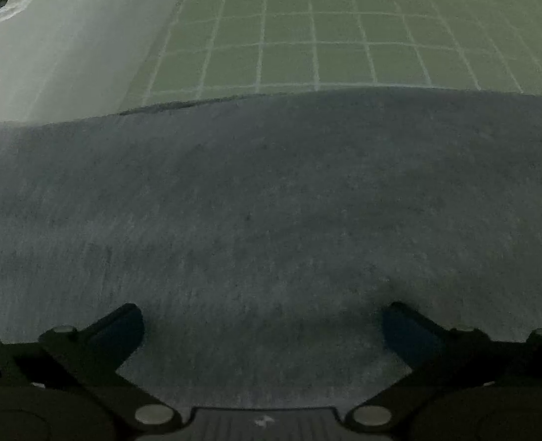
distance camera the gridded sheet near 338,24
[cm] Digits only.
26.1

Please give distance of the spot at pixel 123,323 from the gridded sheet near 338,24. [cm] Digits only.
26.1

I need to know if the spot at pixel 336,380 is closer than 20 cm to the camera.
Yes.

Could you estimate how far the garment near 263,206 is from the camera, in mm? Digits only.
170

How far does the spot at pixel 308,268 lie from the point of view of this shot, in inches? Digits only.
6.0

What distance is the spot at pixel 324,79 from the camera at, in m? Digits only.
0.231

